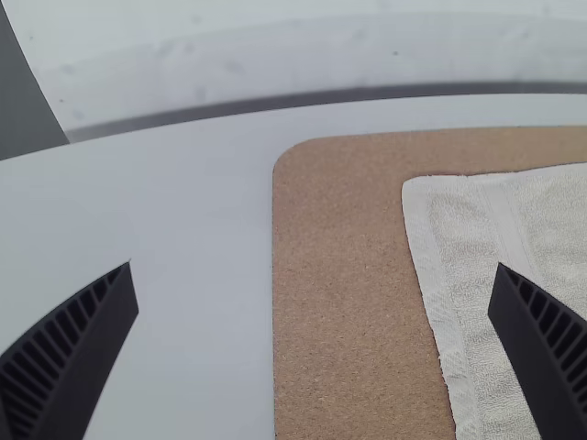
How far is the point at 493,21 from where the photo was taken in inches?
26.21

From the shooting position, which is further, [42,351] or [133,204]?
[133,204]

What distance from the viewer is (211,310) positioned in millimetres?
340

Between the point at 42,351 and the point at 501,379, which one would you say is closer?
the point at 42,351

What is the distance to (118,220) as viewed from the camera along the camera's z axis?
391 mm

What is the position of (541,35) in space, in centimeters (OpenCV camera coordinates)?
(36.1, -31.1, 67.8)

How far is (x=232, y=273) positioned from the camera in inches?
13.97

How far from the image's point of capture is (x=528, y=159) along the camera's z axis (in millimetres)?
391

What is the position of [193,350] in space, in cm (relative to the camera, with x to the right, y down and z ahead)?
(-8.2, 8.2, 32.4)

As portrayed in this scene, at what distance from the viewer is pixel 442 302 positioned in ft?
1.065

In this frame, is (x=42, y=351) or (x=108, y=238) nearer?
(x=42, y=351)

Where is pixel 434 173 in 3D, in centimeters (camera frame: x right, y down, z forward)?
(9.3, -4.4, 38.9)

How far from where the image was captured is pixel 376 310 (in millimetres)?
327

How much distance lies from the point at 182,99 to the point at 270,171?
449 mm

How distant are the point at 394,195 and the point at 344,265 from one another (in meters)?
0.072

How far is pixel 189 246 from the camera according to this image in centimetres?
37.1

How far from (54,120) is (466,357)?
31.36 inches

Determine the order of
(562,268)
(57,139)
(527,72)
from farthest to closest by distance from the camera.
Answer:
(57,139)
(527,72)
(562,268)

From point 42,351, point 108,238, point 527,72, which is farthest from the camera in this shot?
point 527,72

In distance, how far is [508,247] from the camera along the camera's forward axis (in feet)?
1.129

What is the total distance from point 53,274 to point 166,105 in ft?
1.605

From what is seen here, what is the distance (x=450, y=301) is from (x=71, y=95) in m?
0.713

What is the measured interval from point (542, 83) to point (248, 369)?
717mm
